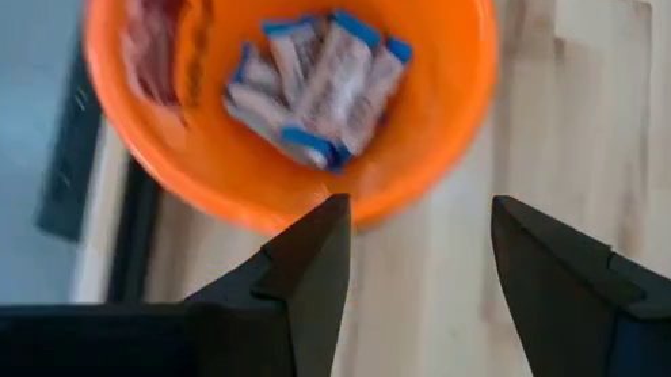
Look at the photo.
gripper-frame vertical shift to the red packet located at (156, 31):
32 mm up
